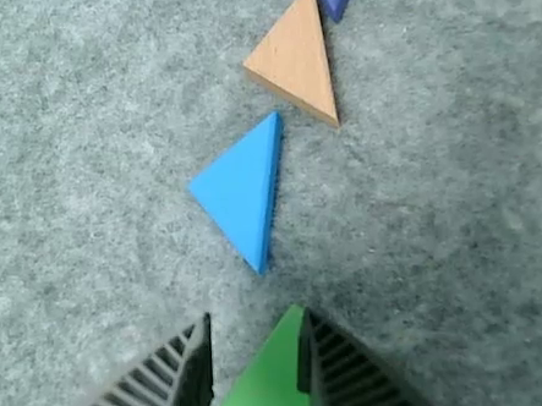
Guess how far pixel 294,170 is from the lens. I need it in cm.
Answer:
Its depth is about 16.4 centimetres.
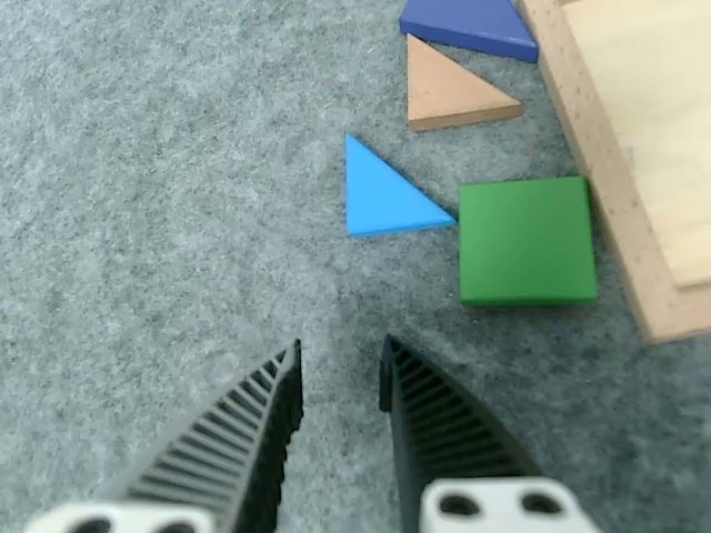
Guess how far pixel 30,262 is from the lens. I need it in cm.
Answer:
Its depth is about 17.6 centimetres.
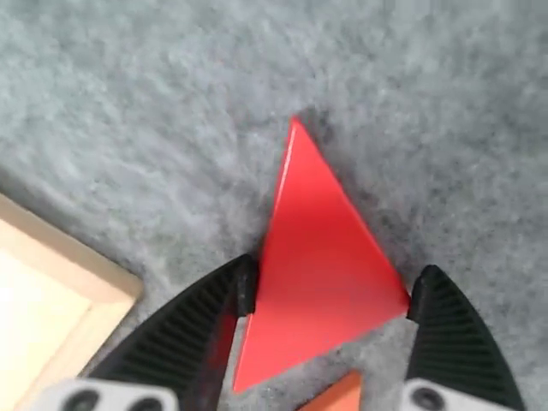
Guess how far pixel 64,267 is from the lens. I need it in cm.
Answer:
Its depth is about 11.1 centimetres.
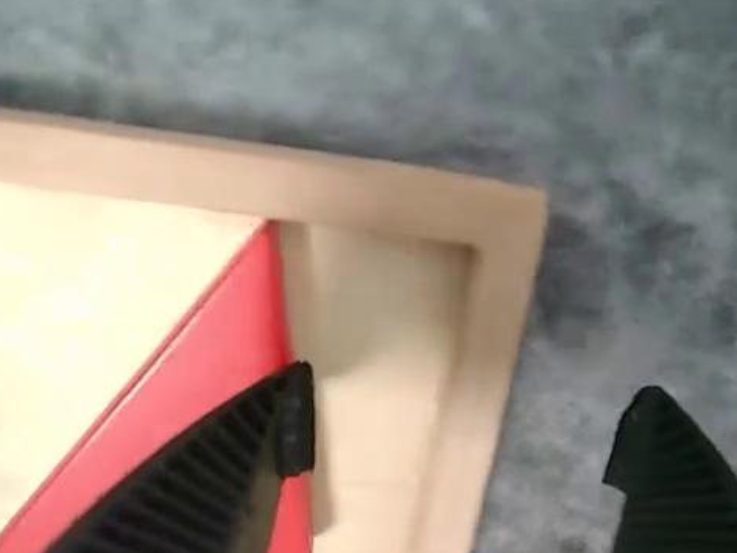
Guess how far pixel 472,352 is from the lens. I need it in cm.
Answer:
Its depth is about 12.0 centimetres.
